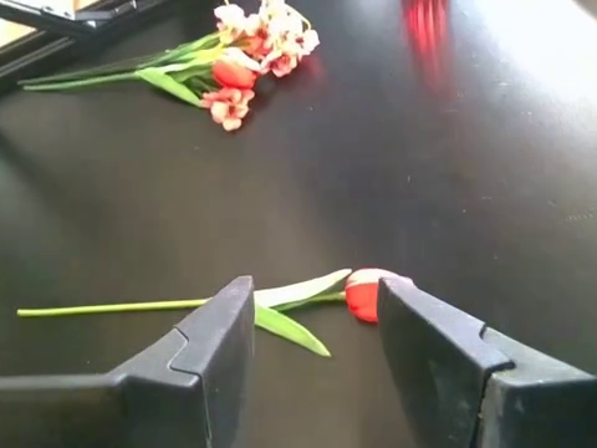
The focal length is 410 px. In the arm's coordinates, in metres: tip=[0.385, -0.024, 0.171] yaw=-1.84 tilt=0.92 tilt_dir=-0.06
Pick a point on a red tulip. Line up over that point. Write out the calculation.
Red tulip: at (362, 280)
Spot straight below the gripper: (377, 388)
Offset right in the picture ≈ 0.000 m
Offset up in the picture ≈ 0.061 m
Picture right, in the arm's axes = (cos(yaw), sin(yaw)) = (cos(-1.84), sin(-1.84)) = (-0.266, -0.964)
Picture up, in the arm's axes = (-sin(yaw), cos(yaw)) = (0.964, -0.266)
Move = offset right · picture right + offset up · picture up = 0.000 · (-0.266, -0.964) + 0.061 · (0.964, -0.266) = (0.059, -0.016) m
Goal = tip + move = (0.385, -0.024) + (0.059, -0.016) = (0.444, -0.040) m
Distance to move = √(0.059² + (-0.016)²) = 0.061 m
Lined up already (within 0.02 m)? 0.061 ≥ 0.02, so no
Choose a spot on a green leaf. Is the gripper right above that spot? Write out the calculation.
Green leaf: at (271, 321)
Spot straight below the gripper: (377, 388)
Offset right in the picture ≈ -0.067 m
Offset up in the picture ≈ 0.046 m
Picture right, in the arm's axes = (cos(yaw), sin(yaw)) = (cos(-1.84), sin(-1.84)) = (-0.266, -0.964)
Picture up, in the arm's axes = (-sin(yaw), cos(yaw)) = (0.964, -0.266)
Move = offset right · picture right + offset up · picture up = -0.067 · (-0.266, -0.964) + 0.046 · (0.964, -0.266) = (0.062, 0.052) m
Goal = tip + move = (0.385, -0.024) + (0.062, 0.052) = (0.447, 0.028) m
Distance to move = √(0.062² + 0.052²) = 0.081 m
Lined up (within 0.02 m)? 0.081 ≥ 0.02, so no
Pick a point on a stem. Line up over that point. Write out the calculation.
Stem: at (124, 76)
Spot straight below the gripper: (377, 388)
Offset right in the picture ≈ -0.244 m
Offset up in the picture ≈ 0.339 m
Picture right, in the arm's axes = (cos(yaw), sin(yaw)) = (cos(-1.84), sin(-1.84)) = (-0.266, -0.964)
Picture up, in the arm's axes = (-sin(yaw), cos(yaw)) = (0.964, -0.266)
Move = offset right · picture right + offset up · picture up = -0.244 · (-0.266, -0.964) + 0.339 · (0.964, -0.266) = (0.392, 0.145) m
Goal = tip + move = (0.385, -0.024) + (0.392, 0.145) = (0.777, 0.121) m
Distance to move = √(0.392² + 0.145²) = 0.418 m
Lined up already (within 0.02 m)? 0.418 ≥ 0.02, so no
